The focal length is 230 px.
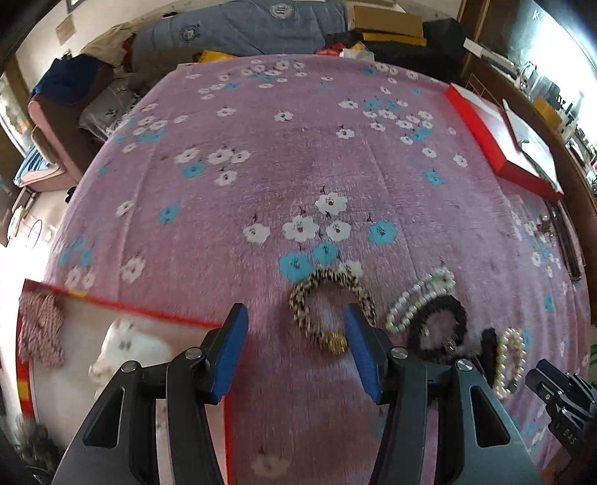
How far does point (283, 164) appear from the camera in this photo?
0.695 ft

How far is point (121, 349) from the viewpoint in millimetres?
91

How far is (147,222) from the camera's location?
0.599 feet

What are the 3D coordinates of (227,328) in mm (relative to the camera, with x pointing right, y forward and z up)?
(-32, 98, -37)

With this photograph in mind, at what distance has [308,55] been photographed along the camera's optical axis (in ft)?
1.072

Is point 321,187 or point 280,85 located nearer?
point 321,187

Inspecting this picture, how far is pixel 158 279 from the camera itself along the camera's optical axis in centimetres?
16.1

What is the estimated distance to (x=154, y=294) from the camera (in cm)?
15.6

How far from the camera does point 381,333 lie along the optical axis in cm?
9.2

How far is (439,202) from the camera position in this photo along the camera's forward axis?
0.659 ft

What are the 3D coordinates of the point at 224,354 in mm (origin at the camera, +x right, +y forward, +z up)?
(-29, 83, -43)

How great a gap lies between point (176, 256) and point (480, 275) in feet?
0.908

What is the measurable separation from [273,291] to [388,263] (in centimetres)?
9.3

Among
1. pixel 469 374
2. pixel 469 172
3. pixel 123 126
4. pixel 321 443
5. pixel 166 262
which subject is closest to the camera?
pixel 469 374

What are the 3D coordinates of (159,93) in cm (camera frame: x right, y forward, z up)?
(-24.8, 28.7, 28.1)

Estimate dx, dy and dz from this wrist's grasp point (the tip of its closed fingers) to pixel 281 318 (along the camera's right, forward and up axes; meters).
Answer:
(-0.011, 0.024, -0.013)

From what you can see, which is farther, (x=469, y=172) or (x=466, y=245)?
(x=469, y=172)

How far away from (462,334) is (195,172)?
0.291 m

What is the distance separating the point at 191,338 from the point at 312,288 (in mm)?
93

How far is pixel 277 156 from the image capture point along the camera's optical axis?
0.217 m

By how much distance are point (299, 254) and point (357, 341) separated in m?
0.090

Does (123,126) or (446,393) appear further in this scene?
(123,126)

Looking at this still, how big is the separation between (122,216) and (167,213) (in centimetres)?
6.0

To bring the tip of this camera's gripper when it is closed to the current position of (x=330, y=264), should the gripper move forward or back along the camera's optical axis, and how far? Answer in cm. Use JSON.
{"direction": "forward", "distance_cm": 4.1}

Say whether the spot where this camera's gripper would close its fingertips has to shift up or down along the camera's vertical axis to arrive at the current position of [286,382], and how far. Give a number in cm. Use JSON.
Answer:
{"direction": "down", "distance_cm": 5.5}

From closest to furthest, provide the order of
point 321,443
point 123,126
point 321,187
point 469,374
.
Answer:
1. point 469,374
2. point 321,443
3. point 321,187
4. point 123,126

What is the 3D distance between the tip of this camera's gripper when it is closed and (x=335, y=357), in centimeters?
5.0
